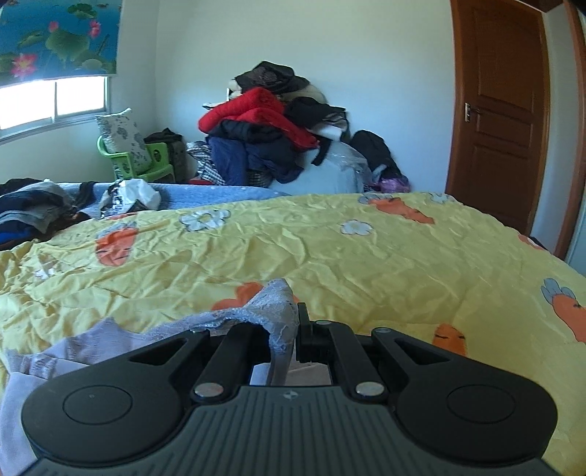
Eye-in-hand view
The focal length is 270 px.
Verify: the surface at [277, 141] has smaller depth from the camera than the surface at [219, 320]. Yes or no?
no

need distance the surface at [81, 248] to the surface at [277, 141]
My estimate is 44.9 in.

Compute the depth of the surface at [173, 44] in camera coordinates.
The camera is 75.5 in from the surface at [173, 44].

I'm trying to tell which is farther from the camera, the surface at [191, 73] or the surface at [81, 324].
The surface at [191, 73], I'd say.

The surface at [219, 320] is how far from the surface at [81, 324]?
Estimated: 10.3 in.

